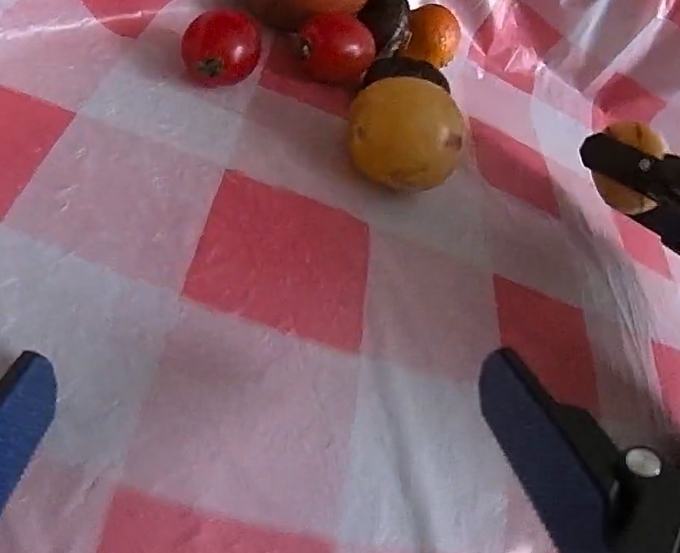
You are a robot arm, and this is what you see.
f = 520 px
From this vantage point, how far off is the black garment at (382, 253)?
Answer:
no black garment in this image
Locate a yellow round fruit with one point.
Answer:
(406, 134)
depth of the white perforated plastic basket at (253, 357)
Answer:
not in this picture
